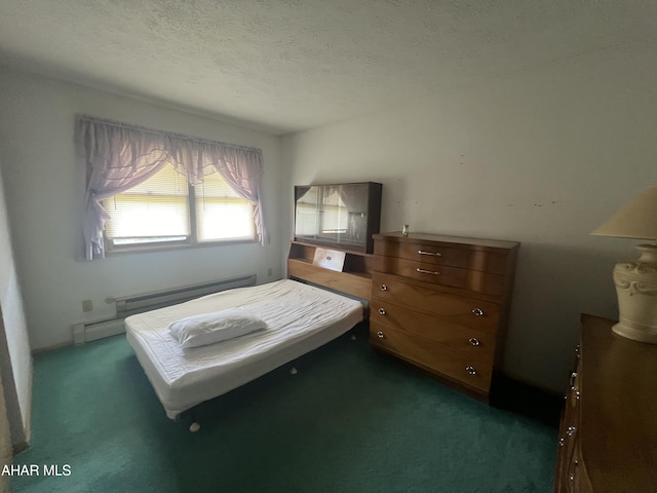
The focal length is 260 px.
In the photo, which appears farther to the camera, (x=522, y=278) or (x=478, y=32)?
(x=522, y=278)

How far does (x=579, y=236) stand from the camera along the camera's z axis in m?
1.80

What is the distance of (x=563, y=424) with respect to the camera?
4.53ft

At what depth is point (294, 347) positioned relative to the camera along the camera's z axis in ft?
6.63

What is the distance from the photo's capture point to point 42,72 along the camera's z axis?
2096mm

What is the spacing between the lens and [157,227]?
2.90m

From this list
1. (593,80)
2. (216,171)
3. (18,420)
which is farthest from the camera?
(216,171)

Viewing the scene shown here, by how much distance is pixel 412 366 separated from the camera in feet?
7.29

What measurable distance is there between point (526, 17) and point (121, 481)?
124 inches

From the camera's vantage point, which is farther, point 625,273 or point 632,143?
point 632,143

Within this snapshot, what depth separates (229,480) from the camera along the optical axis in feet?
4.31

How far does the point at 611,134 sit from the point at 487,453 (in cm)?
211

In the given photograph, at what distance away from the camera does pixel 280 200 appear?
3.93m

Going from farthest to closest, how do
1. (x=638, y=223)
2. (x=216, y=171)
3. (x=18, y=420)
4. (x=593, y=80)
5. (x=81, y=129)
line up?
(x=216, y=171) → (x=81, y=129) → (x=593, y=80) → (x=18, y=420) → (x=638, y=223)

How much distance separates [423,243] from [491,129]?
1.09 meters

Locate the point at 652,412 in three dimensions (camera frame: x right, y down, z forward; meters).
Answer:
(0.99, 0.51, 0.80)

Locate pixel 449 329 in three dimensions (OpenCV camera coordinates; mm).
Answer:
(897, 615, 1952)

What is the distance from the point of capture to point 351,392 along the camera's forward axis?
1.95 meters

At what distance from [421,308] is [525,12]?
186 cm

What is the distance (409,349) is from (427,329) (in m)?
0.26

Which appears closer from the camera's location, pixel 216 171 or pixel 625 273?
pixel 625 273

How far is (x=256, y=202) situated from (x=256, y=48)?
205cm

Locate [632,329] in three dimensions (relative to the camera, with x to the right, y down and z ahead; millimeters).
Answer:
(1469, 399, 1267)
